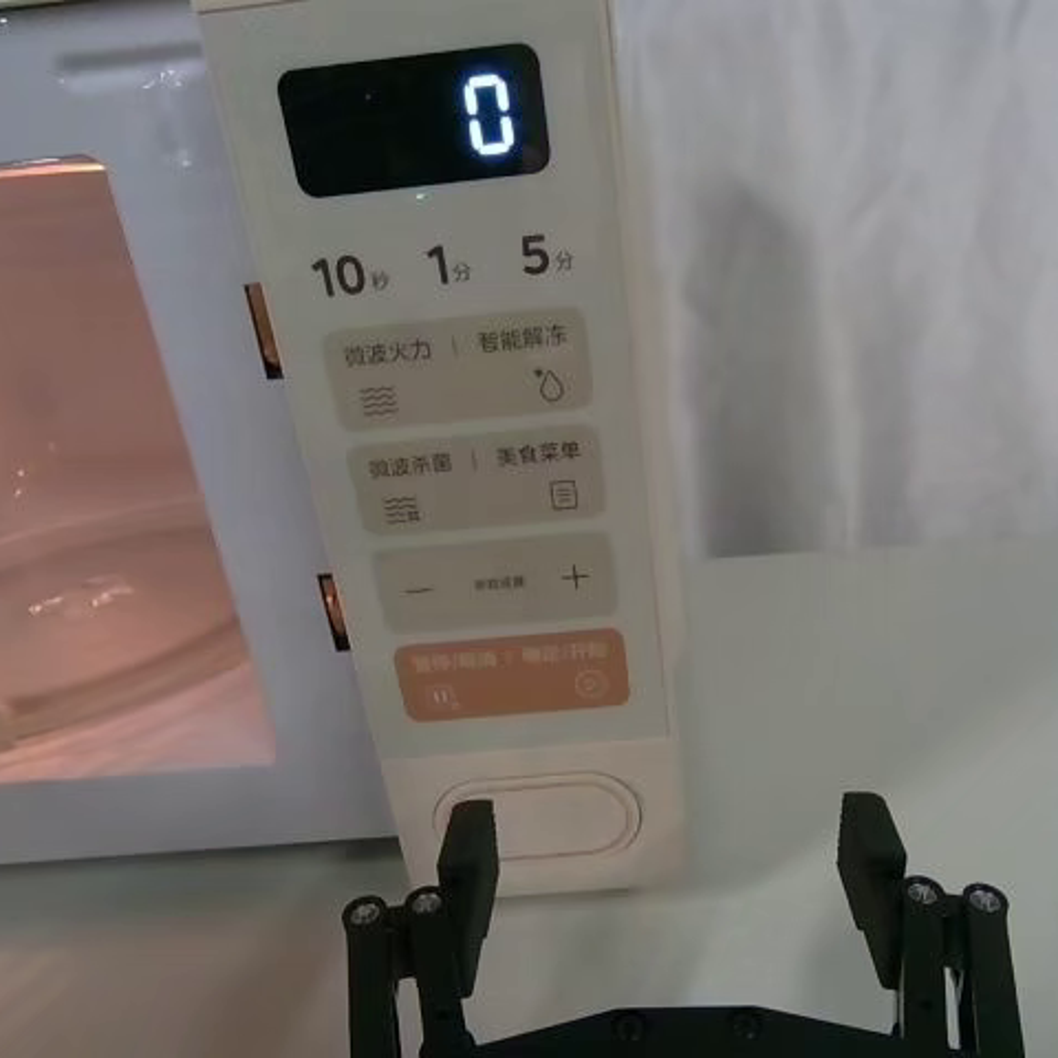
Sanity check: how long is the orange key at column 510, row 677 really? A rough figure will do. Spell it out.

Six centimetres

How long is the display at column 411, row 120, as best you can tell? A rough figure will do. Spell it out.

Five centimetres

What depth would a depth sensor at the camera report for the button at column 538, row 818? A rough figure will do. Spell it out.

Twenty-four centimetres

